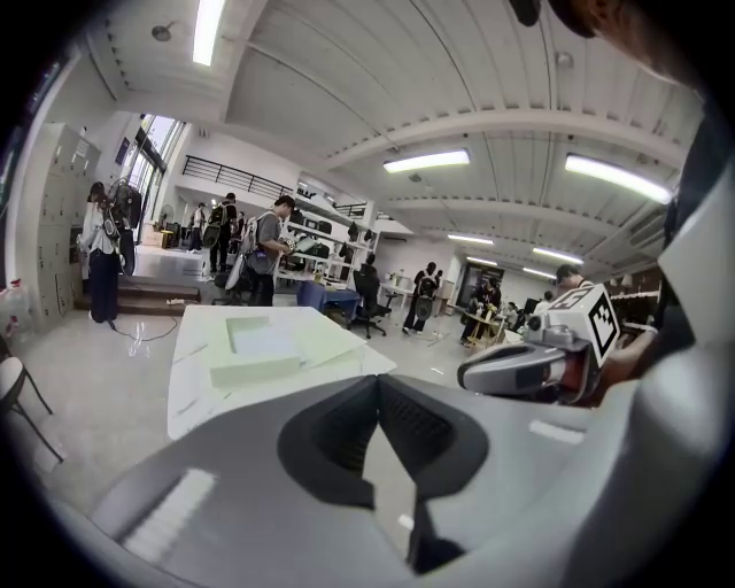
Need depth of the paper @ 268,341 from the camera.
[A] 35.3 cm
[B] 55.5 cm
[B]
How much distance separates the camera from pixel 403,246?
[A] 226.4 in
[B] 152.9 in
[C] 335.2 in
[A]
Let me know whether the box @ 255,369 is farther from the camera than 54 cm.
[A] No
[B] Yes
[A]
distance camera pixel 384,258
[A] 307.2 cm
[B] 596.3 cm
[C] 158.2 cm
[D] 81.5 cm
[B]
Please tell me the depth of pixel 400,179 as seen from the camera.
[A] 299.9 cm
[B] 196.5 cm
[A]
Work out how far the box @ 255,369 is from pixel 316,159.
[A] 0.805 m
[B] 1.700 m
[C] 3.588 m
[C]
